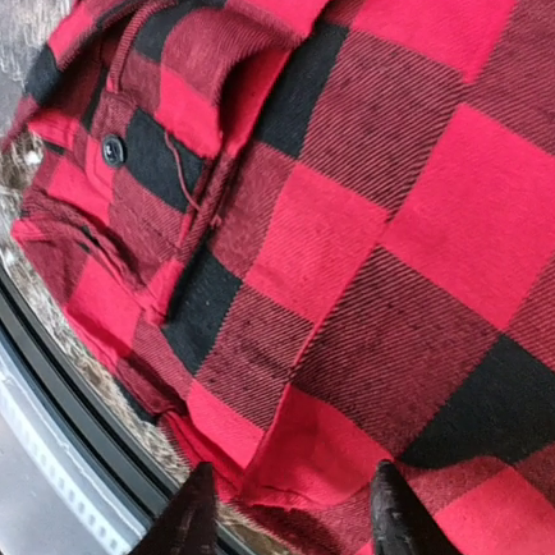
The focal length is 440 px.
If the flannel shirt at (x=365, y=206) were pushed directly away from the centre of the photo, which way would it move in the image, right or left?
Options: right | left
right
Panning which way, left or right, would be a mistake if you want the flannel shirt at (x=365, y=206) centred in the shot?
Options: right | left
left
